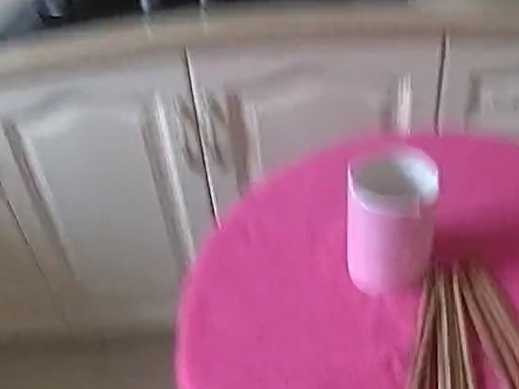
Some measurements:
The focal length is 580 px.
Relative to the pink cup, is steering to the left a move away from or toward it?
away from
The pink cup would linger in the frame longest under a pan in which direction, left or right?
right
